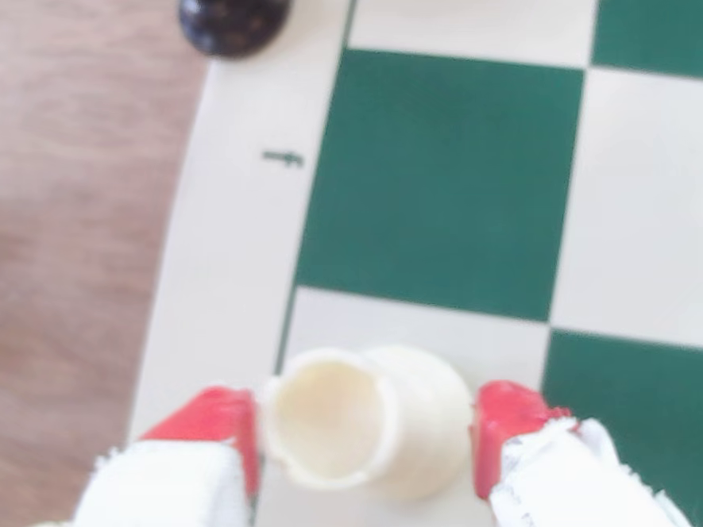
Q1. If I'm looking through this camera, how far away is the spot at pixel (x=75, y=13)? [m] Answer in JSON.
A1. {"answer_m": 0.163}

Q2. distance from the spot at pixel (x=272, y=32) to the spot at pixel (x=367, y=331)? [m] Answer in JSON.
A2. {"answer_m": 0.049}

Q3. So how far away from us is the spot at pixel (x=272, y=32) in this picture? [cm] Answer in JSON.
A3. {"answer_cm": 14.8}

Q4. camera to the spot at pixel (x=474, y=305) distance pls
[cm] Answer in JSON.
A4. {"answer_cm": 13.3}

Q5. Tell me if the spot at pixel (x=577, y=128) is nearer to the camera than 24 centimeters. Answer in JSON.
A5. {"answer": true}

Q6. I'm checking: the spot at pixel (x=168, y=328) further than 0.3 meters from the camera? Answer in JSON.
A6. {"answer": false}

